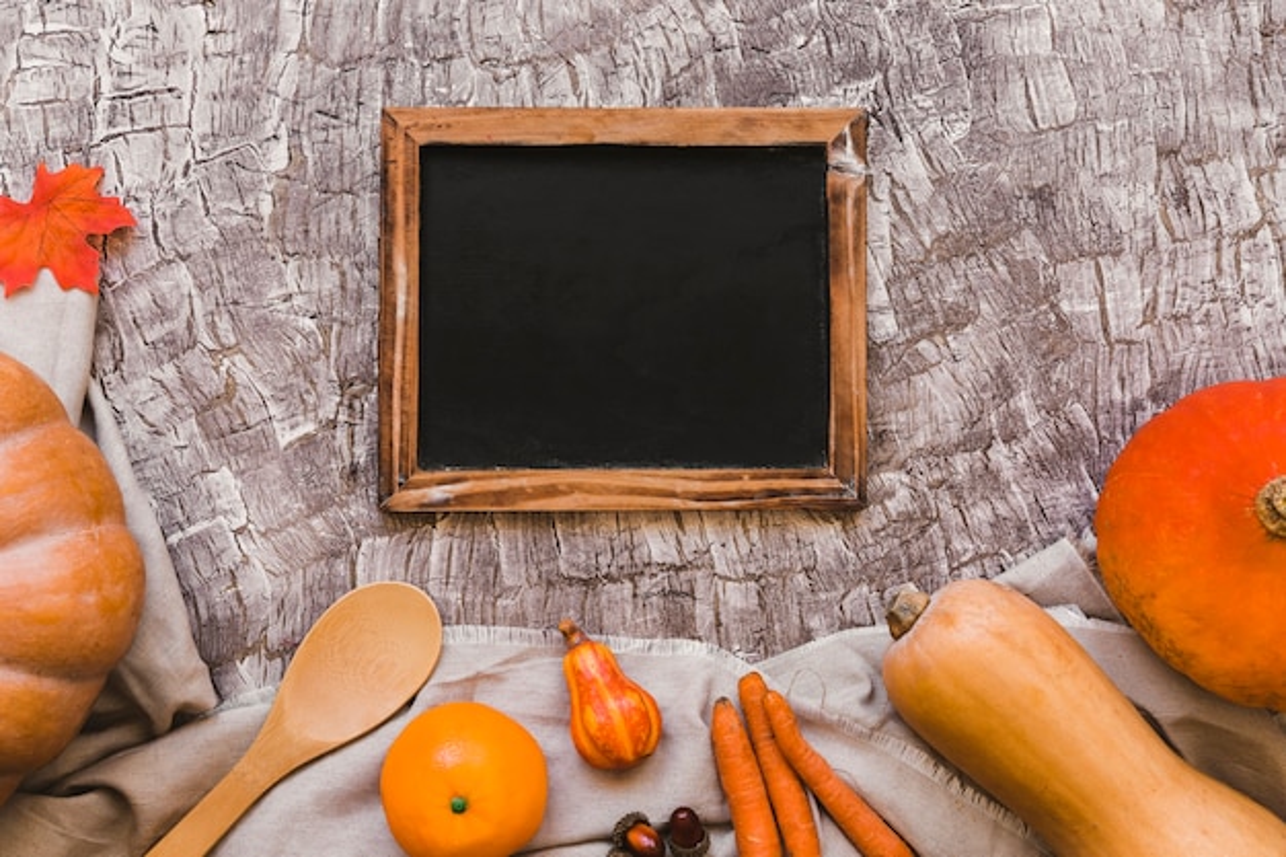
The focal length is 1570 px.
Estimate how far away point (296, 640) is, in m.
0.689
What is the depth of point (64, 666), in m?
0.606
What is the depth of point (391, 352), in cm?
67.4
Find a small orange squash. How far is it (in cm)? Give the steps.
Pixel: (607, 705)
Opposite edges: (568, 619), (633, 765)
Span in the image = √((633 − 568)² + (765 − 619)²) = 160 px
Real span ≈ 6.6 cm
Depth = focal length × real span / span in the image = 1570 × 6.6 / 160 = 64.8 cm
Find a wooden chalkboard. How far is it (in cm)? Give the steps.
Pixel: (623, 307)
Opposite edges: (381, 319), (861, 299)
Span in the image = √((861 − 381)² + (319 − 299)²) = 480 px
Real span ≈ 20.7 cm
Depth = focal length × real span / span in the image = 1570 × 20.7 / 480 = 67.7 cm
